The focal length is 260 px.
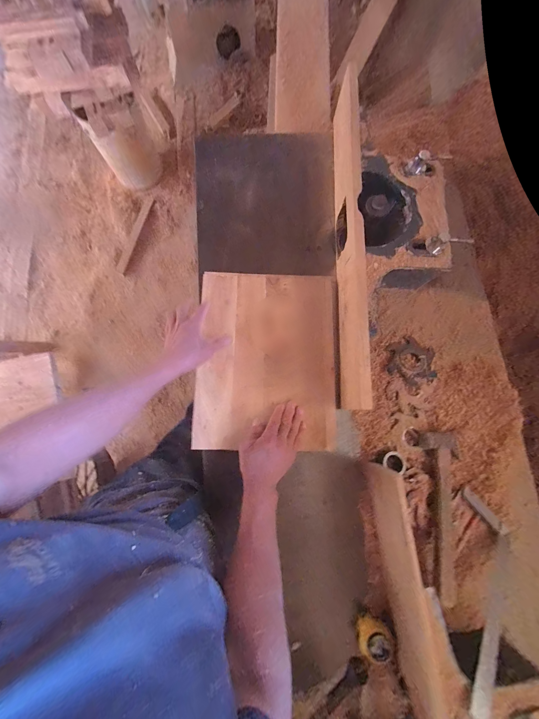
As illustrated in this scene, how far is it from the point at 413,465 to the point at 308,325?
0.361 m

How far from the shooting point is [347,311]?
1.764ft

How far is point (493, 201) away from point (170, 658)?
1.189 m

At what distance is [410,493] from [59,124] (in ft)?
8.976

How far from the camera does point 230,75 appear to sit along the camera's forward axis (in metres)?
1.624

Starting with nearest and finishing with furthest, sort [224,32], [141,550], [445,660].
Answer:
[141,550], [445,660], [224,32]

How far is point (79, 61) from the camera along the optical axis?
0.962 m

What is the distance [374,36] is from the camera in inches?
53.76

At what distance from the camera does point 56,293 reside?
145.9 cm

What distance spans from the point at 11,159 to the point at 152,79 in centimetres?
113.4

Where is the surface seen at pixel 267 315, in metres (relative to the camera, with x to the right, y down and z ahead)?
(-0.005, -0.097, 0.578)

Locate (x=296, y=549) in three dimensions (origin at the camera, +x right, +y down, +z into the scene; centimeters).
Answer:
(5.4, 38.2, 52.1)

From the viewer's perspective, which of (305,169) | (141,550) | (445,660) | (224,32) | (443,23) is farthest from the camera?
(224,32)

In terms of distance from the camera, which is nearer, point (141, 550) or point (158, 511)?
point (141, 550)

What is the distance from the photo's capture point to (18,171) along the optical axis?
1.829 meters

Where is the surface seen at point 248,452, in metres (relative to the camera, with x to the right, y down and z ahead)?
(-0.039, 0.169, 0.475)

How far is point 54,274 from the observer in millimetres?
1494

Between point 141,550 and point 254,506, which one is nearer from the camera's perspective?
point 141,550

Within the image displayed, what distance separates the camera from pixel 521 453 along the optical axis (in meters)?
0.534

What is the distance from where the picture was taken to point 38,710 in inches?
5.45

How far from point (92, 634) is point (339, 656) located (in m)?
0.520

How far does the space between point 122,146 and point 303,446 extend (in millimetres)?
1745
